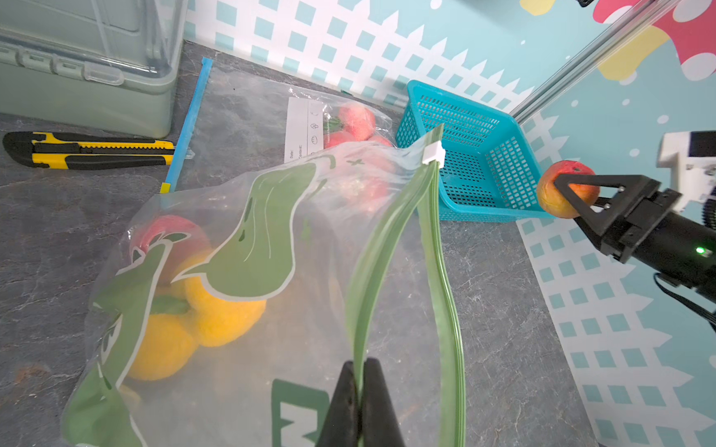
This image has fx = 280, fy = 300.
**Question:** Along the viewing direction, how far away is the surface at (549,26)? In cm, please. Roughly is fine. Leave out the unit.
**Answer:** 57

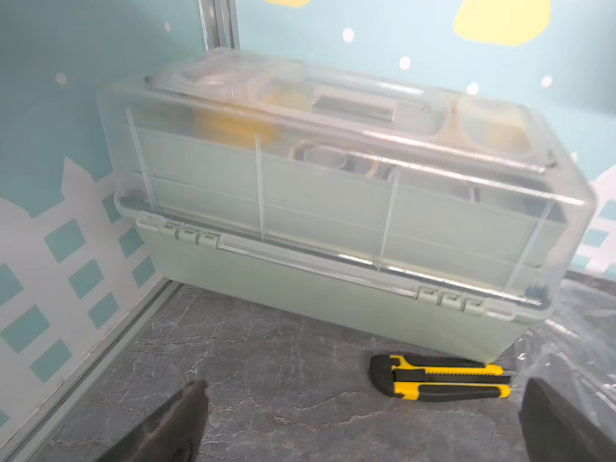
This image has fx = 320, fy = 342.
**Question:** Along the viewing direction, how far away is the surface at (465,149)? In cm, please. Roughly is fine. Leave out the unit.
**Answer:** 22

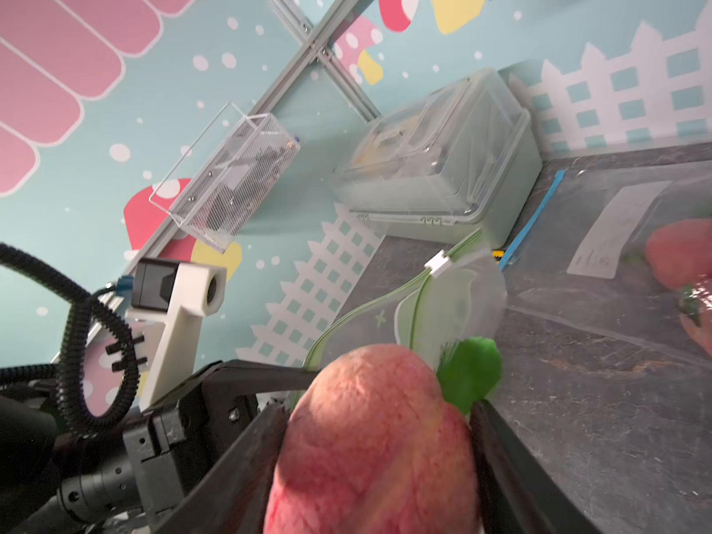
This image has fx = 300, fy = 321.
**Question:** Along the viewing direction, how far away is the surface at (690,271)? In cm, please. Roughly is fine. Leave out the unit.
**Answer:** 27

